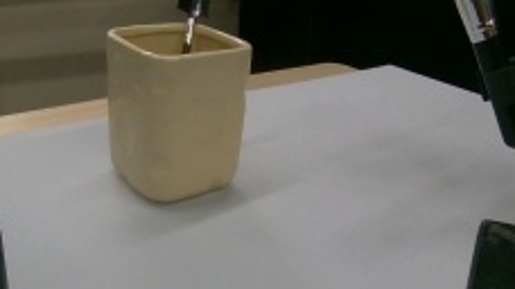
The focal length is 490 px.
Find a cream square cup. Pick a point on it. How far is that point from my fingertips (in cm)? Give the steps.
Where the fingertips would meet: at (230, 242), depth ~ 11.4 cm
Cream square cup: at (175, 91), depth ~ 30.6 cm
Ahead = object depth - fingertip depth = 30.6 - 11.4 = 19.2 cm
Right of the fingertips ~ -1.8 cm
Down from the fingertips ~ -8.2 cm
Total distance = sqrt(ahead**2 + right**2 + down**2) = sqrt(19.2**2 + (-1.8)**2 + (-8.2)**2) = 21.0 cm
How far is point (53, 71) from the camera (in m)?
1.592
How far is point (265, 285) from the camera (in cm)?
28.9
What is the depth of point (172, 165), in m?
0.335
